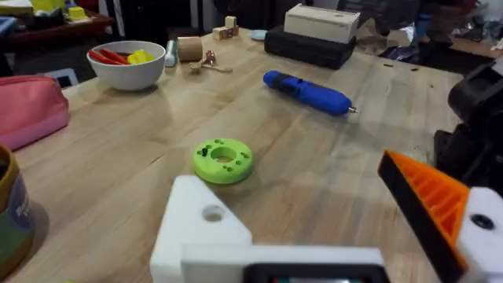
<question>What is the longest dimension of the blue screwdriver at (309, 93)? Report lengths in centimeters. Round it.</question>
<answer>21</answer>
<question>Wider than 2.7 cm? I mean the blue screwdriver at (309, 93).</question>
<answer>Yes.</answer>
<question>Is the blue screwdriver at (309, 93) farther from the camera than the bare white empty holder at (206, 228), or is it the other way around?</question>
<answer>blue screwdriver</answer>
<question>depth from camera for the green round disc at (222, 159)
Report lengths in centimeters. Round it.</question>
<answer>44</answer>
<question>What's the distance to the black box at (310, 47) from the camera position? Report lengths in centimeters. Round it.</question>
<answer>77</answer>
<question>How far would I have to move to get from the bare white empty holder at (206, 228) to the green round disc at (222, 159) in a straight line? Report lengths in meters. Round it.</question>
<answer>0.31</answer>
